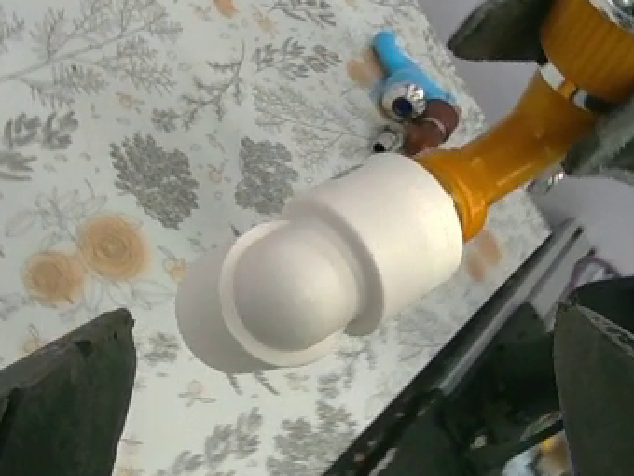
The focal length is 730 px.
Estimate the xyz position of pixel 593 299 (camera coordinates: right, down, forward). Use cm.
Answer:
(20.2, 4.5, 52.3)

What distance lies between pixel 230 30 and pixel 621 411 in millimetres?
491

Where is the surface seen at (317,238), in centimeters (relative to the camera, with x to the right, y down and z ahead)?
(0.0, 0.0, 15.9)

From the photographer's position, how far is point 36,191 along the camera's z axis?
392 millimetres

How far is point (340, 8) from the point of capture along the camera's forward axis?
2.198ft

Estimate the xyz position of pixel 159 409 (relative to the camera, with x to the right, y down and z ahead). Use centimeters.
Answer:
(-8.3, 9.0, 39.0)

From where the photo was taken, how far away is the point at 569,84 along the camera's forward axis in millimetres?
188

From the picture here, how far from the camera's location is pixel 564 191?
33.23 inches

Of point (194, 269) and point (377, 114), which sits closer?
point (194, 269)

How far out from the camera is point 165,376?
1.316 feet

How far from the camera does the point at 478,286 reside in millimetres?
648

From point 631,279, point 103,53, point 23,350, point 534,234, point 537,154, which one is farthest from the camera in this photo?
point 534,234

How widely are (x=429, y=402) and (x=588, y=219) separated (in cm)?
41.0

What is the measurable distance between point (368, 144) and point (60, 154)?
278 mm

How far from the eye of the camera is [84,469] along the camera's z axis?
0.124m

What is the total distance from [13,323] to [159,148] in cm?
14.9

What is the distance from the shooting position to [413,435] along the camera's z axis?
20.06 inches

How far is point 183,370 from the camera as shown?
0.409 meters

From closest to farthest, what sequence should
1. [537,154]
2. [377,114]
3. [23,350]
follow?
[537,154] → [23,350] → [377,114]

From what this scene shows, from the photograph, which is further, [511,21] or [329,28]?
[329,28]

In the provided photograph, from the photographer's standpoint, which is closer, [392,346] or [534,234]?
[392,346]

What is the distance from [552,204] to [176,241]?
54.5cm

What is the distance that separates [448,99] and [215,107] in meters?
0.255
